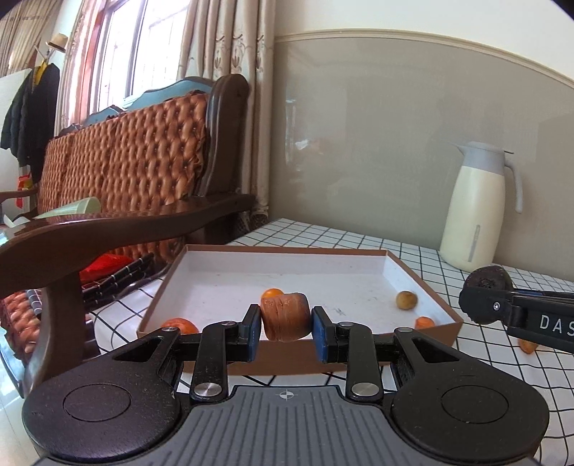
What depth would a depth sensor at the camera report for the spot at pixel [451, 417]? 44 mm
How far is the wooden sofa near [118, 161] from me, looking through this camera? 742 mm
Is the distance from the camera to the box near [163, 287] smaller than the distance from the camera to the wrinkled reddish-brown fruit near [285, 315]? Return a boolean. False
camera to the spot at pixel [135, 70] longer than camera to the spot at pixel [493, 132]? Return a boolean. True
